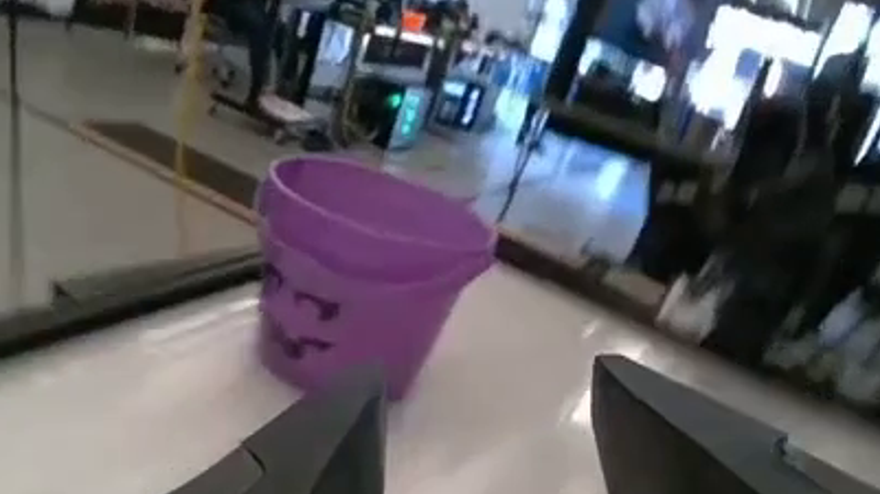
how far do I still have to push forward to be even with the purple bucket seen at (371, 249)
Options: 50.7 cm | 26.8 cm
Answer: 26.8 cm
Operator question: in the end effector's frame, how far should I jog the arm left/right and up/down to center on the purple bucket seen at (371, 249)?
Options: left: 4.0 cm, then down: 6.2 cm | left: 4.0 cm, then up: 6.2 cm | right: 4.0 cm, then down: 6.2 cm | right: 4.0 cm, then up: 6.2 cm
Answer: left: 4.0 cm, then down: 6.2 cm
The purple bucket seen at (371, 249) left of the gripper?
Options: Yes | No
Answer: Yes
